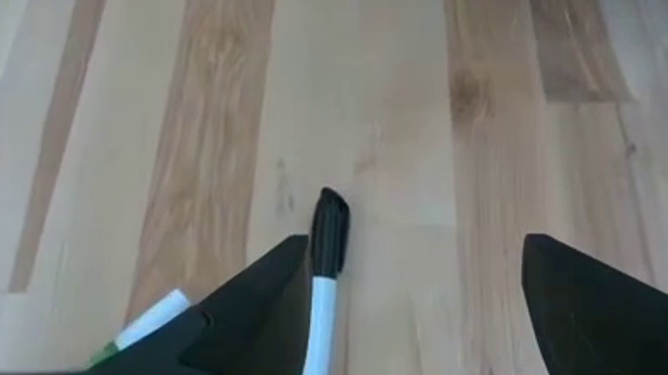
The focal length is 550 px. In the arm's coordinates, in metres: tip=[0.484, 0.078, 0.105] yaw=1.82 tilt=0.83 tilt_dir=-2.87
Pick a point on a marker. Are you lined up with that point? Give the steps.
Marker: at (331, 212)
Going straight down, the gripper lands at: (400, 341)
Error right in the image: about -0.027 m
Error up in the image: about 0.049 m
Image right, in the arm's axes = (cos(yaw), sin(yaw)) = (cos(1.82), sin(1.82)) = (-0.247, 0.969)
Image up, in the arm's axes = (-sin(yaw), cos(yaw)) = (-0.969, -0.247)
Move = error right * image right + error up * image up = -0.027 * (-0.247, 0.969) + 0.049 * (-0.969, -0.247) = (-0.041, -0.038) m
New position = tip + move = (0.484, 0.078) + (-0.041, -0.038) = (0.443, 0.040) m
Length of the move = sqrt((-0.041)^2 + (-0.038)^2) = 0.056 m
Lined up (within 0.02 m)? 0.056 >= 0.02, so no
